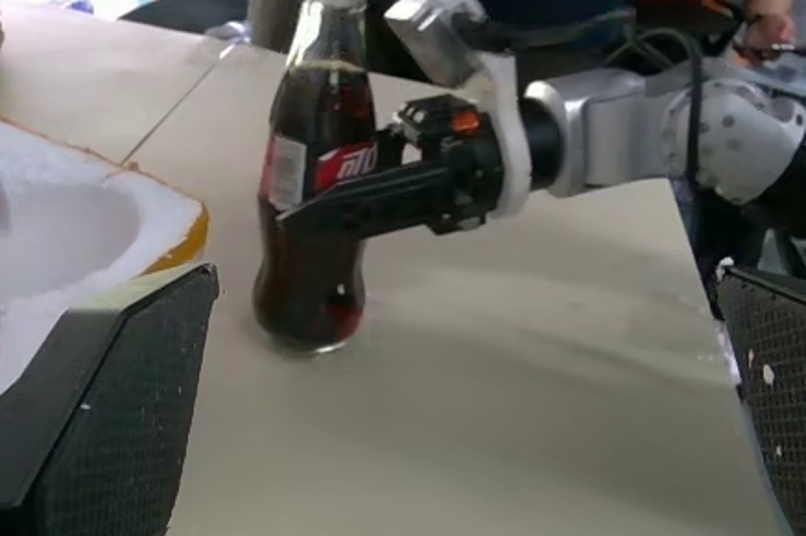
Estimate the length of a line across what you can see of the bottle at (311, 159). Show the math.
Physical span ≈ 4.9 cm
Opposite edges: (266, 155), (374, 165)
Span in the image = √((374 - 266)² + (165 - 155)²) = 108 px
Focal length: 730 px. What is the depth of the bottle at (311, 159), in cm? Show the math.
Distance = focal length · physical span / span in the image = 730 · 4.9 / 108 = 33.1 cm
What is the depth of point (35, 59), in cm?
60.1
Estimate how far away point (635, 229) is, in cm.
53.3
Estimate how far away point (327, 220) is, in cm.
32.1
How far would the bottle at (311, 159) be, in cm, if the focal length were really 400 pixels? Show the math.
Distance = focal length · physical span / span in the image = 400 · 4.9 / 108 = 18.1 cm
